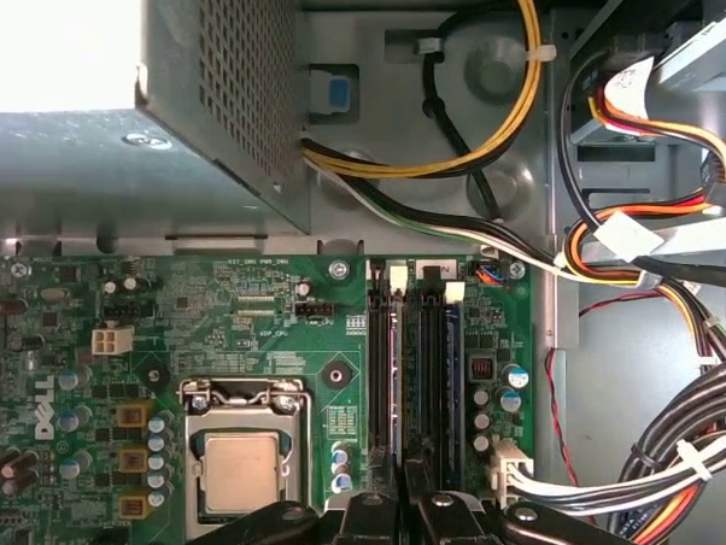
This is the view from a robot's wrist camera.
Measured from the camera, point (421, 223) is nineteen centimetres away.
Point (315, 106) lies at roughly twenty-one centimetres from the camera.
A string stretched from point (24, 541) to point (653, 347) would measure twenty-eight centimetres.
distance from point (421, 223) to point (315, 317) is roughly six centimetres
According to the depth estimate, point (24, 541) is nineteen centimetres from the camera.
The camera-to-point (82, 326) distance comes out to twenty centimetres.
